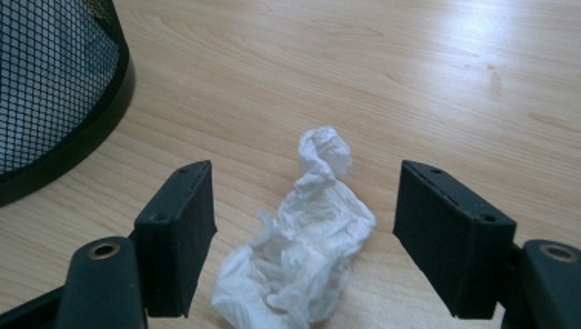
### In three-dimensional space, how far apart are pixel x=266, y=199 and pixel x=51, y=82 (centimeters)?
Straight line: 13 centimeters.

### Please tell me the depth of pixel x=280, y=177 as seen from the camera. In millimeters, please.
It's about 183 millimeters away.

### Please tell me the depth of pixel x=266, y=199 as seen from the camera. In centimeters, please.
Close to 17 centimeters.

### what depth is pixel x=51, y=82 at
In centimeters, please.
It's 17 centimeters away.

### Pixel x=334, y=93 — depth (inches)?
Pixel x=334, y=93 sits about 9 inches away.

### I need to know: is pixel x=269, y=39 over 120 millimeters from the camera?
yes

